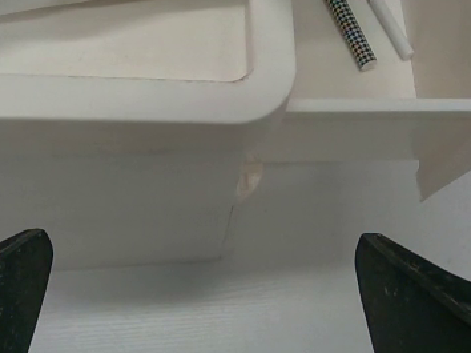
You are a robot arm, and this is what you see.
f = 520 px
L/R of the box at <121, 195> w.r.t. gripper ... Left
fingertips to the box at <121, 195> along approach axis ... 0.056 m
